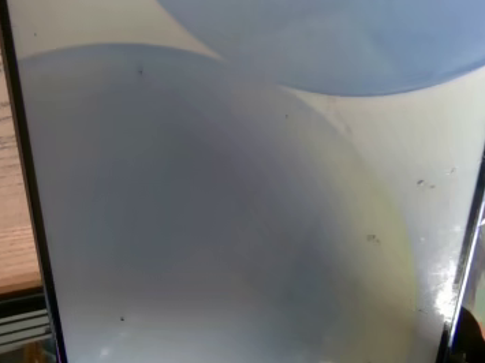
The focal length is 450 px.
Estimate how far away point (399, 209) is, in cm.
7.7
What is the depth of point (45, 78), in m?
0.07
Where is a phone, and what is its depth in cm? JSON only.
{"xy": [260, 122], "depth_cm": 7.2}
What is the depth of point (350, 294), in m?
0.08
